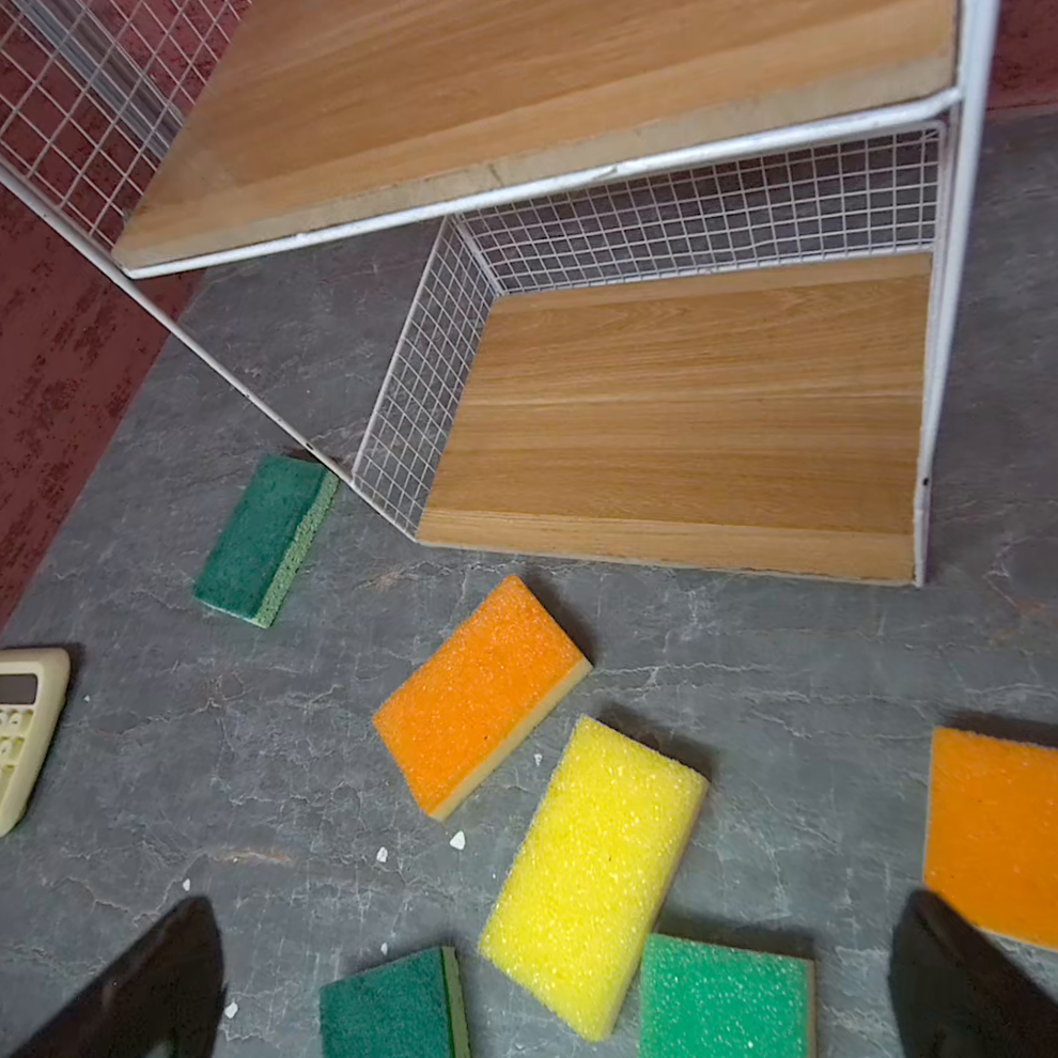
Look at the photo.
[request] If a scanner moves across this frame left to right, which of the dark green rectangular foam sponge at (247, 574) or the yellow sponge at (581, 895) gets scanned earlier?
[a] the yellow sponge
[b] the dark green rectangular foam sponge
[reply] [b]
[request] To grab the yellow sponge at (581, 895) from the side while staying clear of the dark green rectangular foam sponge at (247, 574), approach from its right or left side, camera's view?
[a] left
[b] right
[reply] [b]
